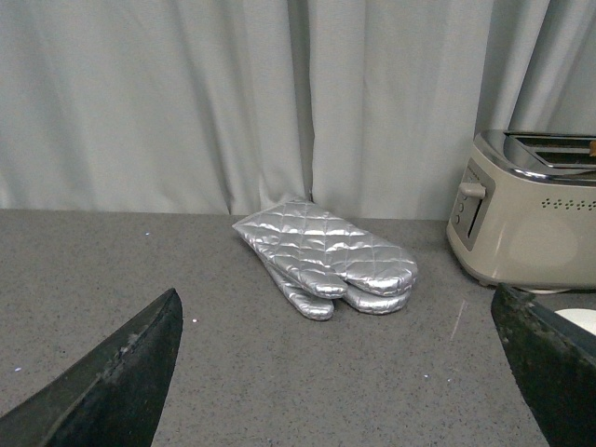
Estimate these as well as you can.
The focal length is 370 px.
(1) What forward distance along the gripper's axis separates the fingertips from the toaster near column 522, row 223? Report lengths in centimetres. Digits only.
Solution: 32.2
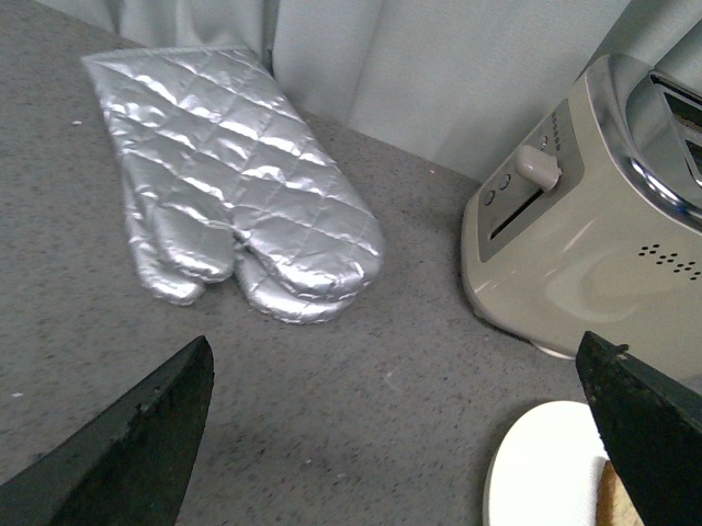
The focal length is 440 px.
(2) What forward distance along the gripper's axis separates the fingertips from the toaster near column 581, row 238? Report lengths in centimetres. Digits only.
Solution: 16.9
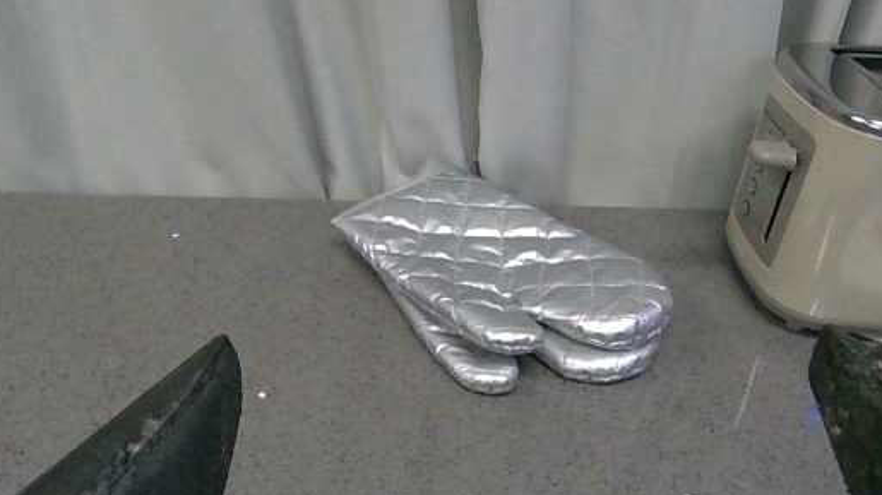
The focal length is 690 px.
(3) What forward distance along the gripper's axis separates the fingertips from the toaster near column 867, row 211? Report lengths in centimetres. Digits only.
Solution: 32.2
